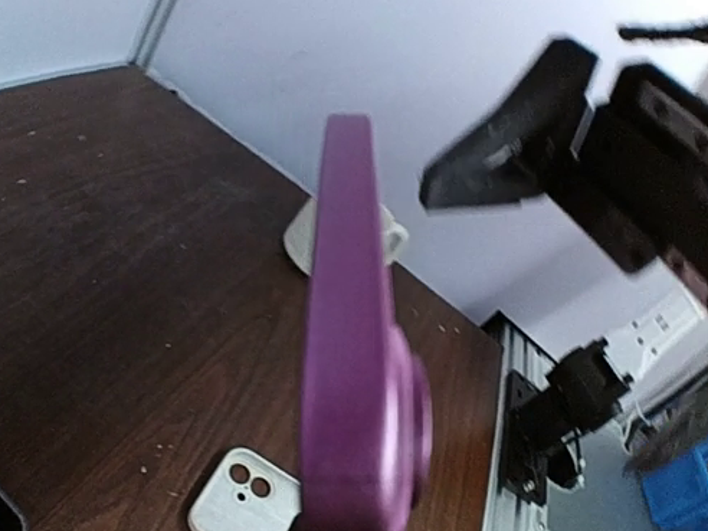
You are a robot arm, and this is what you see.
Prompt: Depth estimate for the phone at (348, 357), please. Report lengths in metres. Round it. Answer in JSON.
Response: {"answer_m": 0.05}

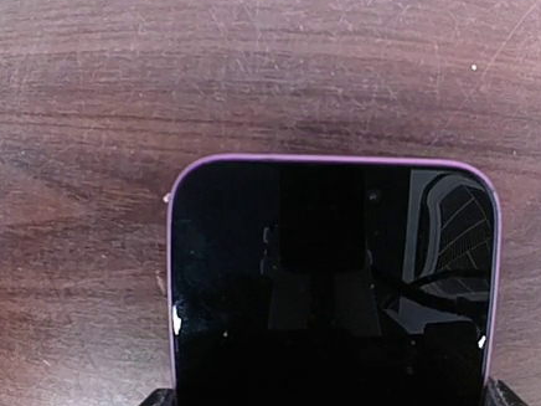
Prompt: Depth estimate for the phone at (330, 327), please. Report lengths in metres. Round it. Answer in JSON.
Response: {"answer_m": 0.09}

